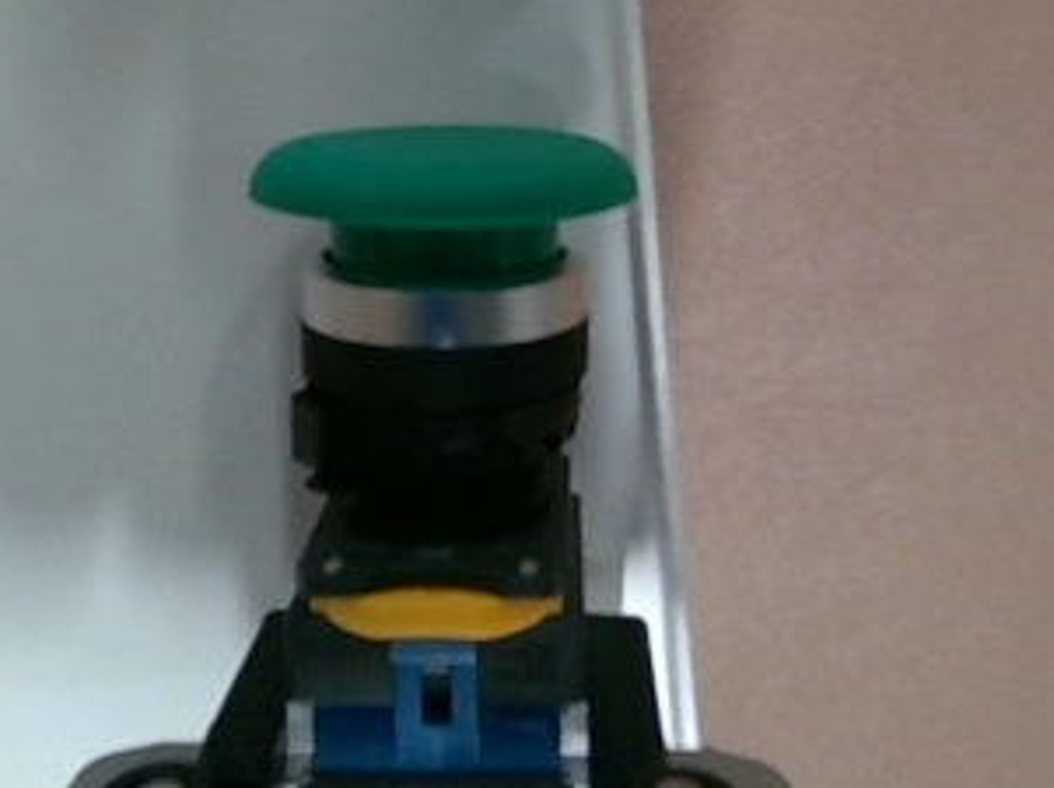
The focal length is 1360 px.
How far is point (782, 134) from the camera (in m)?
0.24
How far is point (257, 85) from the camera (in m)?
0.17
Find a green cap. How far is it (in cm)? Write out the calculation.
Pixel: (428, 204)
Edge pixels: (264, 206), (621, 206)
Size in the image = 621 - 264 = 357 px
Actual size ~ 3.4 cm
Depth = focal length * actual size / size in the image = 1360 * 3.4 / 357 = 13.0 cm
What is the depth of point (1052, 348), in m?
0.25
